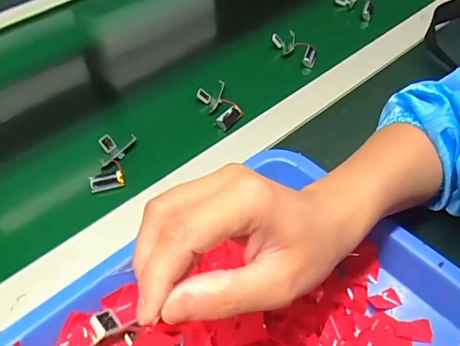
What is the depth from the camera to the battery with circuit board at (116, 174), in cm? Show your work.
Opposite edges: (107, 134), (93, 193)
Real size across the line of sight ≈ 6.1 cm
Size in pixels = √((107 − 93)² + (193 − 134)²) = 61 px
Focal length ≈ 420 px
Depth = focal length × real size / size in pixels = 420 × 6.1 / 61 = 42.0 cm
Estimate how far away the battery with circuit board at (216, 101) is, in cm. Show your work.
Opposite edges: (199, 87), (229, 129)
Real size across the line of sight ≈ 5.7 cm
Size in pixels = √((229 − 199)² + (129 − 87)²) = 52 px
Depth = focal length × real size / size in pixels = 420 × 5.7 / 52 = 46.0 cm
